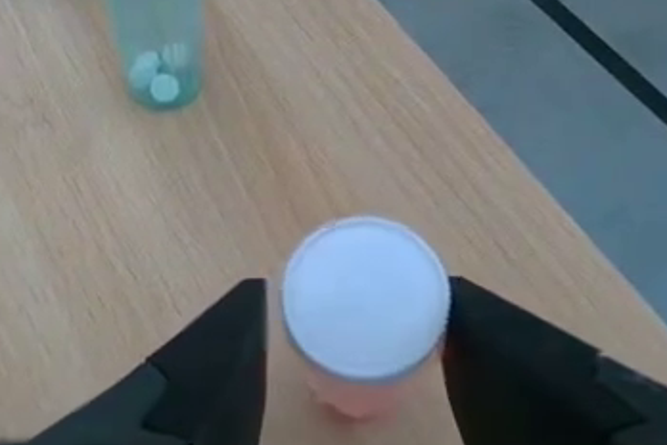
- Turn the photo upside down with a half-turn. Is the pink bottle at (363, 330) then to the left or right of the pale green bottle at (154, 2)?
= left
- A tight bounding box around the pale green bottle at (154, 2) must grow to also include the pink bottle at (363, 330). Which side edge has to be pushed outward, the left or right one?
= right
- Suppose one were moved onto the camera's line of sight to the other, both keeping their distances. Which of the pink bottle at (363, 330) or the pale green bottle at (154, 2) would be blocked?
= the pale green bottle
